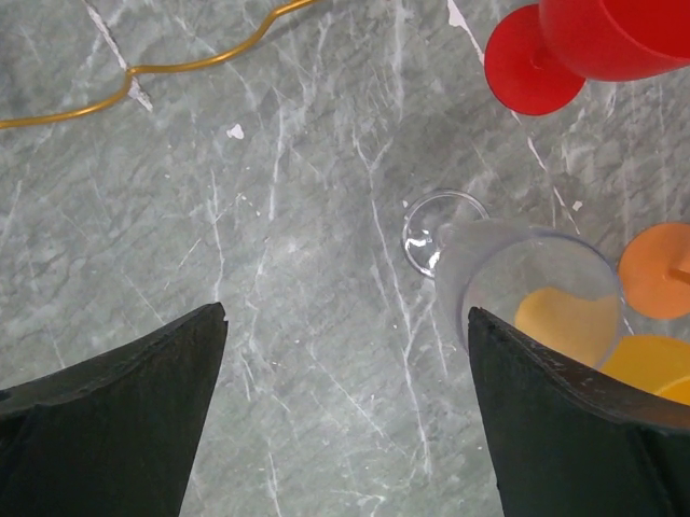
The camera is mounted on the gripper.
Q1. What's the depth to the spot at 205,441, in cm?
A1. 39.5 cm.

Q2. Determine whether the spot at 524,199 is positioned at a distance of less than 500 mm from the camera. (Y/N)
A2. Y.

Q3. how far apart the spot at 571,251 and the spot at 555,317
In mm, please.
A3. 22 mm.

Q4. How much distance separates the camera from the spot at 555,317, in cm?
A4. 14.9 cm.

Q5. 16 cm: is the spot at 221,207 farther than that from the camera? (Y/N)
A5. Y.

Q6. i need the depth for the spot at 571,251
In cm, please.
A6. 14.5 cm.

